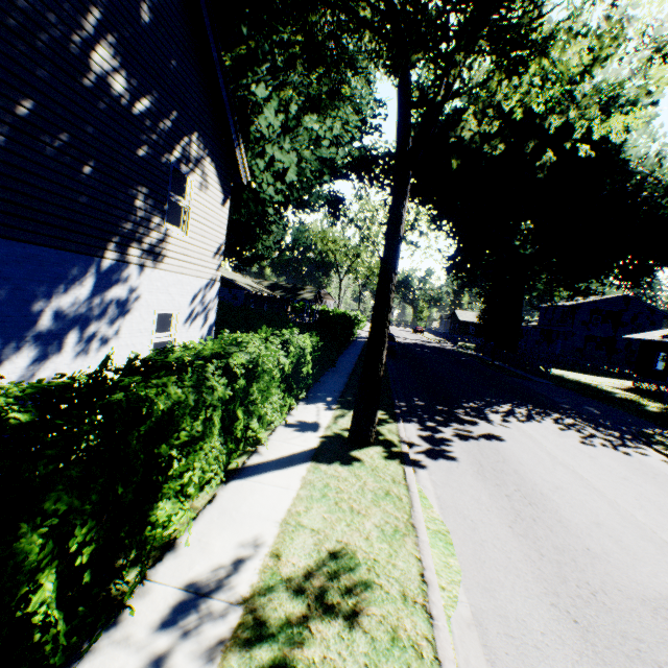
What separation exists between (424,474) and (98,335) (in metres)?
7.21

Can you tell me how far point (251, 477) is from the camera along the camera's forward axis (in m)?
5.82

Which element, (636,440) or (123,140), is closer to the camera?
(123,140)

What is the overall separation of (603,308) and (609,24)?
161 feet

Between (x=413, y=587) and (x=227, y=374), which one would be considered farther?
(x=227, y=374)

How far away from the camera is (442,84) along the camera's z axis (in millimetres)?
6586

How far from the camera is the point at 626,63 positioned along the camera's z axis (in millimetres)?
8664

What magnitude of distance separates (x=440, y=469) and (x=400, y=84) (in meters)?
9.21

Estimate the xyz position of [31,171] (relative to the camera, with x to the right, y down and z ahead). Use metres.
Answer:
(-4.43, -2.38, 4.89)

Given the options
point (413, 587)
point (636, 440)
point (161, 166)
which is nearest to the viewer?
point (413, 587)

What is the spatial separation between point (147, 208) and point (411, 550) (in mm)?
8155

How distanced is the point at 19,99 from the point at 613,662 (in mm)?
9908

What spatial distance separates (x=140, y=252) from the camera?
23.9ft

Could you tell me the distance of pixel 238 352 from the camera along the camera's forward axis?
20.9 feet

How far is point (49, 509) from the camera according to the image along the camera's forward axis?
2137 millimetres

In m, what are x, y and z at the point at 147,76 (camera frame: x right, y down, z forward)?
(-3.76, -5.19, 6.74)

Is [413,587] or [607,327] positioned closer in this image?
[413,587]

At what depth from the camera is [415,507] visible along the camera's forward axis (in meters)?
5.63

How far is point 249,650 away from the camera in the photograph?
298 centimetres

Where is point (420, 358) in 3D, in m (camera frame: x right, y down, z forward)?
(7.32, 2.08, 28.39)

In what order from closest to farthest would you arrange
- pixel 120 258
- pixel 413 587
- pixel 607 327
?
1. pixel 413 587
2. pixel 120 258
3. pixel 607 327

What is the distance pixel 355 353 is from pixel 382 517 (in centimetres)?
1962

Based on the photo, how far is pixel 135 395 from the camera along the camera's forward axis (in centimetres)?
351
